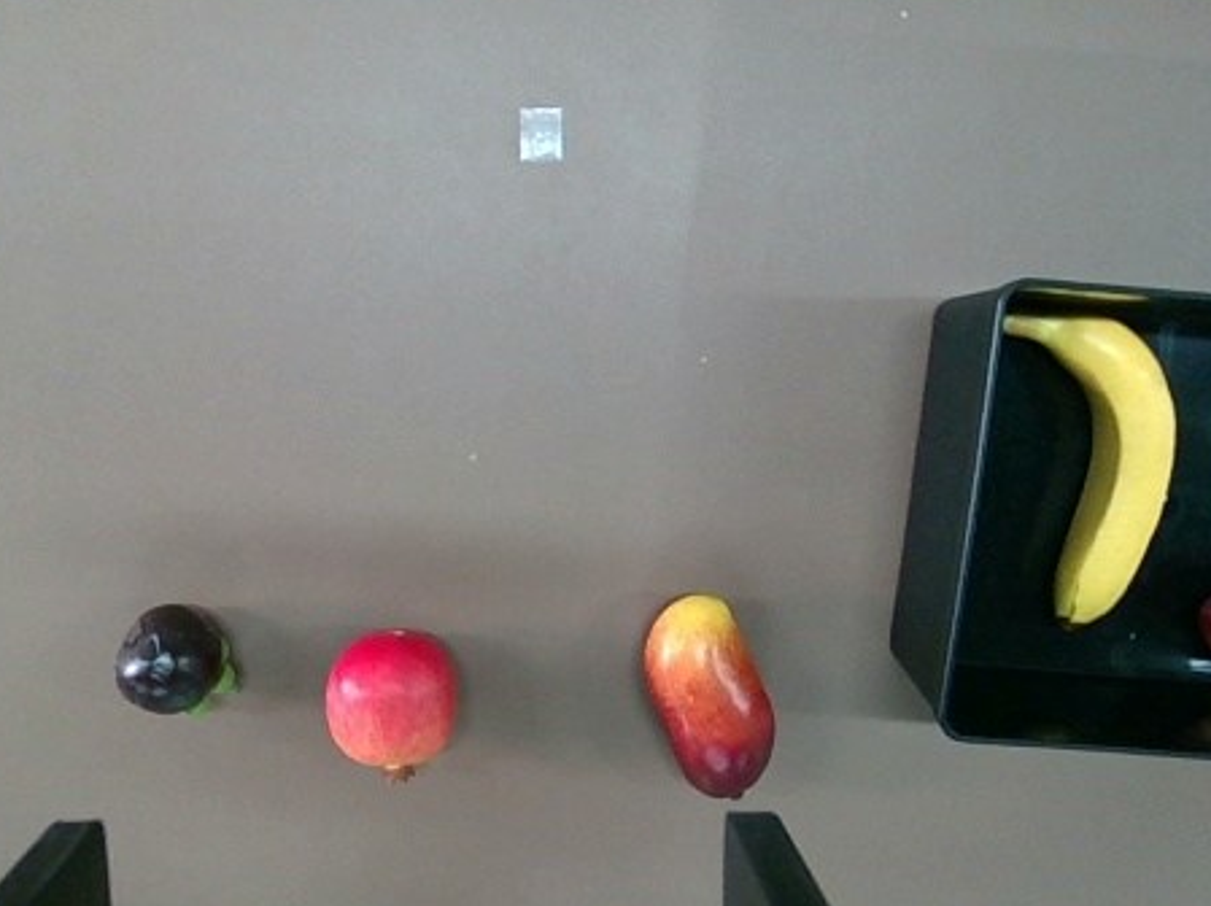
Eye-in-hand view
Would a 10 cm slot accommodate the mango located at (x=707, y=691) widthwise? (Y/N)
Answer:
Y
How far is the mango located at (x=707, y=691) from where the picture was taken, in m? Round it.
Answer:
around 0.60 m
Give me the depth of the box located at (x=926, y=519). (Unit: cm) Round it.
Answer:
around 59 cm
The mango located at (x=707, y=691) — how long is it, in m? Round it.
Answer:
around 0.11 m
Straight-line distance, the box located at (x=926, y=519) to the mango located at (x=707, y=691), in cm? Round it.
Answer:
around 16 cm
